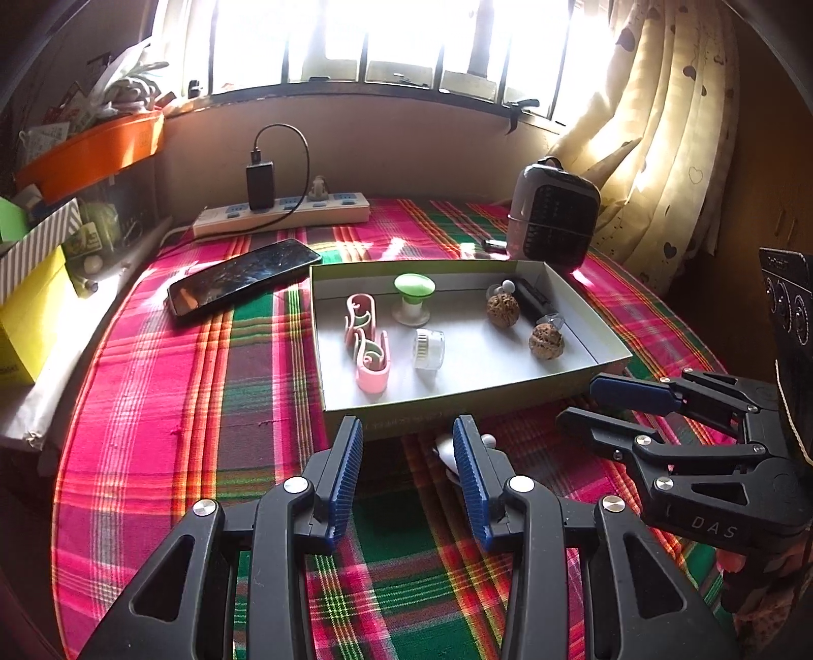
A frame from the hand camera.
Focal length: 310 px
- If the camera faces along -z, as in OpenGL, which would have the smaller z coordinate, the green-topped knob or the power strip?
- the power strip
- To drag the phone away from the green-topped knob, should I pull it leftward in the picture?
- yes
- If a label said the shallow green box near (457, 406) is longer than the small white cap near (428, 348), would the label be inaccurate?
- no
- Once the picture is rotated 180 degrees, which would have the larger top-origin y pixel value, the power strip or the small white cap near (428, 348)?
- the power strip
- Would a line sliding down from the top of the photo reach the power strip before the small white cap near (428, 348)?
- yes
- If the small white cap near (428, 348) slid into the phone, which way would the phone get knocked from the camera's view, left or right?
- left
